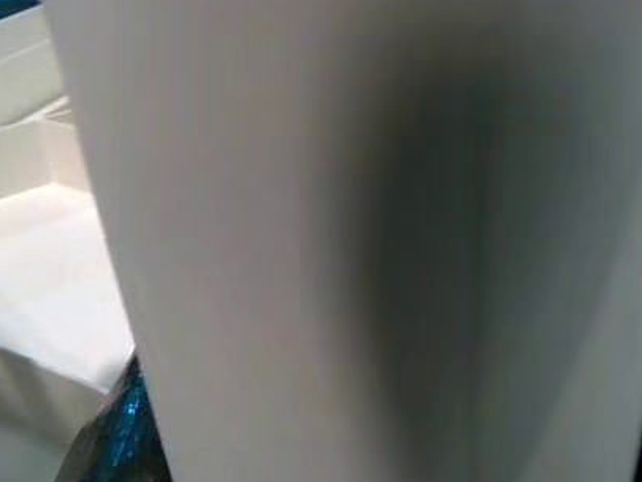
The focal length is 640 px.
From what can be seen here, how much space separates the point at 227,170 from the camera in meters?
0.048

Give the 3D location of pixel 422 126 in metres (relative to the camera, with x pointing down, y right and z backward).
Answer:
(-0.008, 0.007, -0.045)

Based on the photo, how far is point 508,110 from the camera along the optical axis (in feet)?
0.151

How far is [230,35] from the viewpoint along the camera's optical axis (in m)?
0.044

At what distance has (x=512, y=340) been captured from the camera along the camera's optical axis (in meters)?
0.054

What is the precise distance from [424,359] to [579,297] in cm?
1.4

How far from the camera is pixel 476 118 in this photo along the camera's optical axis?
46mm

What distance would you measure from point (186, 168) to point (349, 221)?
0.013 meters

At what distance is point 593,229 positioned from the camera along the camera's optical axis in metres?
0.052

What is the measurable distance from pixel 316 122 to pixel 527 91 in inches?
0.60

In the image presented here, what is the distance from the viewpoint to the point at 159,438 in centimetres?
6.2

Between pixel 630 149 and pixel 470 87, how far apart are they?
0.61 inches

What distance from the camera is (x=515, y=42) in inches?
1.76

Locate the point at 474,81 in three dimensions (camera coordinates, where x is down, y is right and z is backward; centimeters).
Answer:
(-1.1, 1.1, -4.5)

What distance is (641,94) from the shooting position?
0.049 metres

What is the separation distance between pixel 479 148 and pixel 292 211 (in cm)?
1.4

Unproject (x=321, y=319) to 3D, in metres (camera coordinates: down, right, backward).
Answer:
(0.006, 0.000, -0.052)
